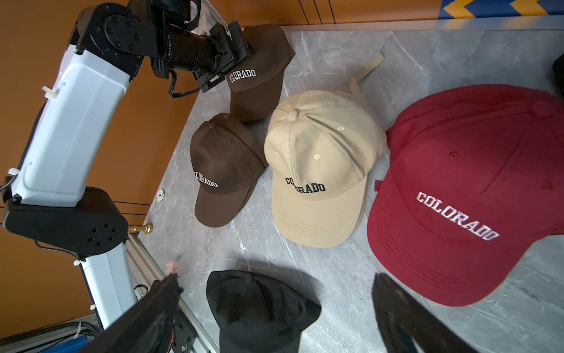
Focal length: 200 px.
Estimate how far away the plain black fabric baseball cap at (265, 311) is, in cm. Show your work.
Physical size: about 18.9 cm
Opposite edges: (211, 311), (320, 311)
Apparent size = 320 - 211 = 109 px
Distance from the camera = focal length * physical size / apparent size = 200 * 18.9 / 109 = 34.7 cm
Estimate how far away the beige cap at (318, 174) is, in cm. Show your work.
Physical size: about 24.1 cm
Opposite edges: (303, 244), (338, 92)
Apparent size = sqrt((338 - 303)^2 + (244 - 92)^2) = 156 px
Distance from the camera = focal length * physical size / apparent size = 200 * 24.1 / 156 = 30.9 cm
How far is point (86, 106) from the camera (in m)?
0.232
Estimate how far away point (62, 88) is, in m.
0.219
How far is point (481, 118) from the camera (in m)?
0.204
